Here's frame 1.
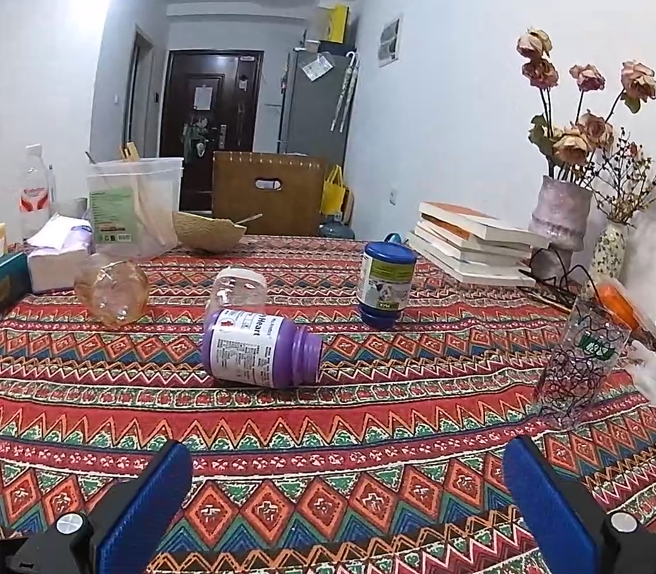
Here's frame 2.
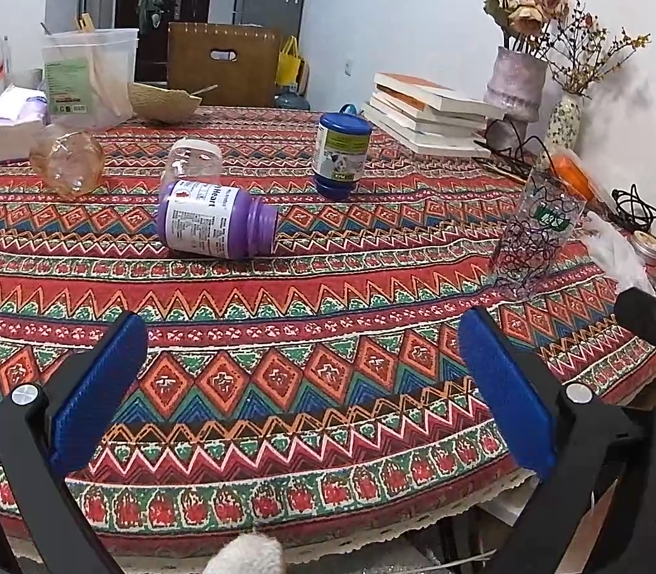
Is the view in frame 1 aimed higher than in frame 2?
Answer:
yes
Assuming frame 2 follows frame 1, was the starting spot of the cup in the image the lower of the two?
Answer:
yes
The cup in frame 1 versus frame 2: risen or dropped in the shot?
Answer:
dropped
